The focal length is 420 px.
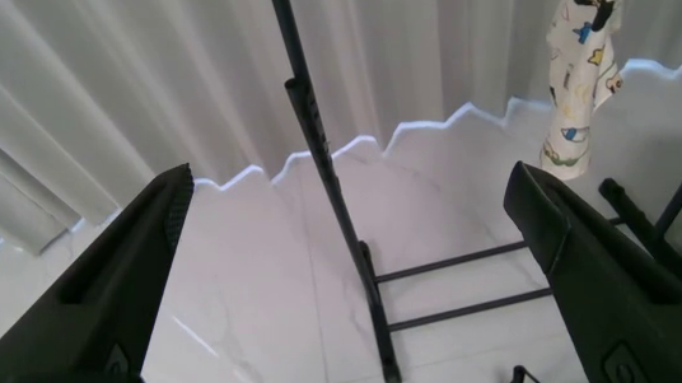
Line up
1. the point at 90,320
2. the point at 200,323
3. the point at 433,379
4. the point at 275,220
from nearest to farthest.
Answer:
the point at 90,320 < the point at 433,379 < the point at 200,323 < the point at 275,220

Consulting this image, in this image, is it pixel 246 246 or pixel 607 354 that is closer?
pixel 607 354

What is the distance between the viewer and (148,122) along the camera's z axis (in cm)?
130.4

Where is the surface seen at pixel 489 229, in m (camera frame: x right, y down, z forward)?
(0.424, 0.110, 1.210)

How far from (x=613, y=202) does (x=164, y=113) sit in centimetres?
135.1

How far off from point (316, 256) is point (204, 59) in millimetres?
675

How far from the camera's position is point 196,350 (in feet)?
3.722

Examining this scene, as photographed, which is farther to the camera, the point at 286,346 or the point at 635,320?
the point at 286,346

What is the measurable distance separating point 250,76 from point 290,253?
564 millimetres

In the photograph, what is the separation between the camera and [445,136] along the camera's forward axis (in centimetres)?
146.5

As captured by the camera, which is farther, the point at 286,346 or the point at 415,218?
the point at 415,218

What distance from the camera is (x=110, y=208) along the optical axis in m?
1.489

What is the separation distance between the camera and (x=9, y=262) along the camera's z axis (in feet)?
4.830

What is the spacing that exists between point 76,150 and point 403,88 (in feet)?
3.566

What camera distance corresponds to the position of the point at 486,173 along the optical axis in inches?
52.63

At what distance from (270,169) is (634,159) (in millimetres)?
1148

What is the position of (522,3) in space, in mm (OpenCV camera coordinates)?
(520, -542, 1204)

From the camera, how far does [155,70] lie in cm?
117.0

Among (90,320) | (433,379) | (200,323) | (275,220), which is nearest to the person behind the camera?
(90,320)

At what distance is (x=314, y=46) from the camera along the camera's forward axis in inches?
47.97

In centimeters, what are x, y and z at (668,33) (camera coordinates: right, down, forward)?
(107.0, -51.8, 139.8)

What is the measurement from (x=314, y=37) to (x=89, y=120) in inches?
29.08

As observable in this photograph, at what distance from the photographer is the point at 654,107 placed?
53.97 inches
